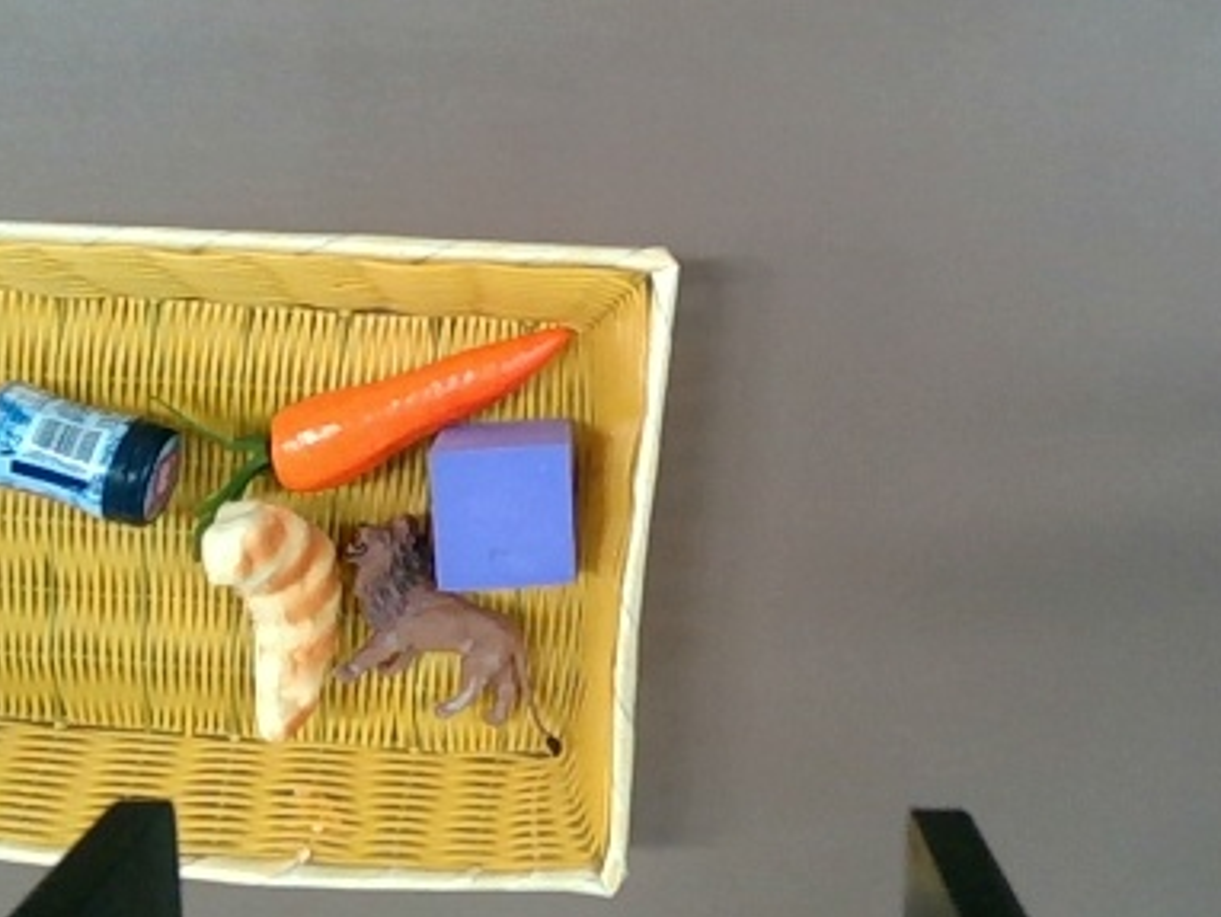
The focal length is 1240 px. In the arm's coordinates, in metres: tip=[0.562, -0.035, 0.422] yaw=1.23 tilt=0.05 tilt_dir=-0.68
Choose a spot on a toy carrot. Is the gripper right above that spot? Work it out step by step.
Toy carrot: pixel (334, 436)
Going straight down, the gripper lands at: (619, 378)
Gap right in the picture ≈ -0.126 m
Gap up in the picture ≈ -0.025 m
Picture right, in the arm's axes = (cos(yaw), sin(yaw)) = (cos(1.23), sin(1.23)) = (0.334, 0.942)
Picture up, in the arm's axes = (-sin(yaw), cos(yaw)) = (-0.942, 0.334)
Move = gap right × picture right + gap up × picture up = -0.126 × (0.334, 0.942) + (-0.025) × (-0.942, 0.334) = (-0.019, -0.127) m
New position = tip + move = (0.562, -0.035) + (-0.019, -0.127) = (0.543, -0.162) m
Distance to move = √((-0.019)² + (-0.127)²) = 0.128 m
Lined up (within 0.02 m)? 0.128 ≥ 0.02, so no
